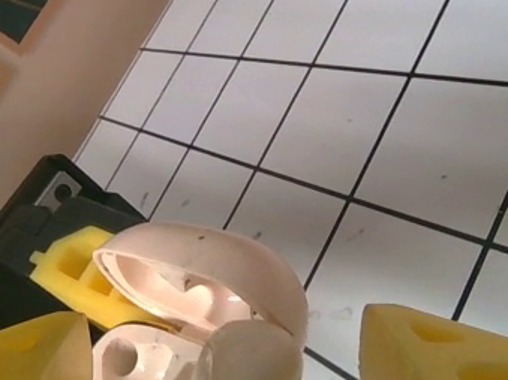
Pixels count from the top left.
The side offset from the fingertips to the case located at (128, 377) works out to 1.9 cm to the left.
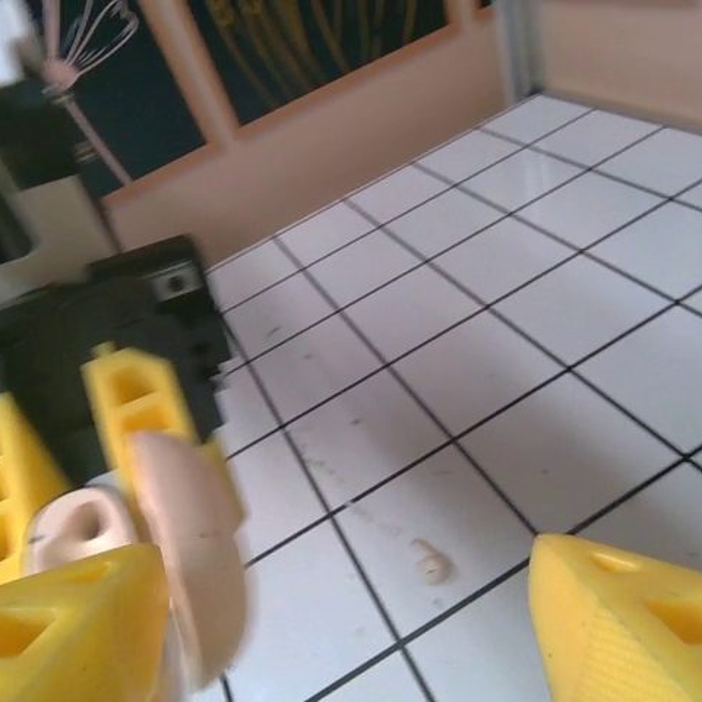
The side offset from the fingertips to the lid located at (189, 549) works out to 2.7 cm to the left.
